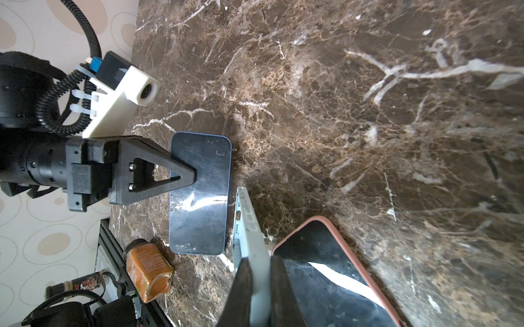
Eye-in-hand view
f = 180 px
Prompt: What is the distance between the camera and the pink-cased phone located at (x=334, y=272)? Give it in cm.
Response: Roughly 15.4 centimeters from the viewpoint.

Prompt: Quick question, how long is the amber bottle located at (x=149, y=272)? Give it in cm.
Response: It's about 10.6 centimeters long.

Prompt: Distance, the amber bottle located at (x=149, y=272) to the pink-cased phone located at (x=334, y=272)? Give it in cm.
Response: That's roughly 28.9 centimeters.

